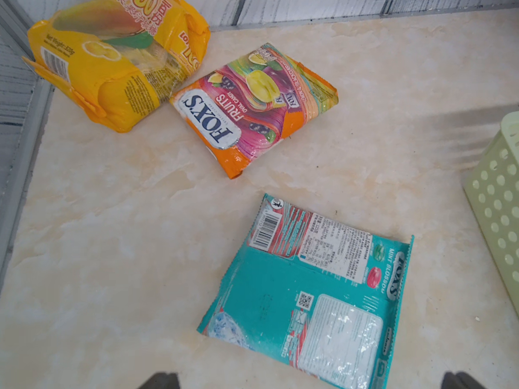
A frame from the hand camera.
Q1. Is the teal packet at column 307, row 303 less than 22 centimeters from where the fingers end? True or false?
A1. True

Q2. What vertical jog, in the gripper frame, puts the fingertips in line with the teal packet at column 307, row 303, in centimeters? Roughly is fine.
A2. Go 8 centimeters down.

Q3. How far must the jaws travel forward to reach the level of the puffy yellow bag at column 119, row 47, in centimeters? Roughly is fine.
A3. About 29 centimeters along the axis.

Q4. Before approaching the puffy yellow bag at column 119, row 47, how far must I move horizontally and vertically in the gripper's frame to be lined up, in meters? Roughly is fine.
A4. You'd move 0.20 meters left and 0.10 meters up.

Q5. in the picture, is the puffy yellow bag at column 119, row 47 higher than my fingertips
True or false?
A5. True.

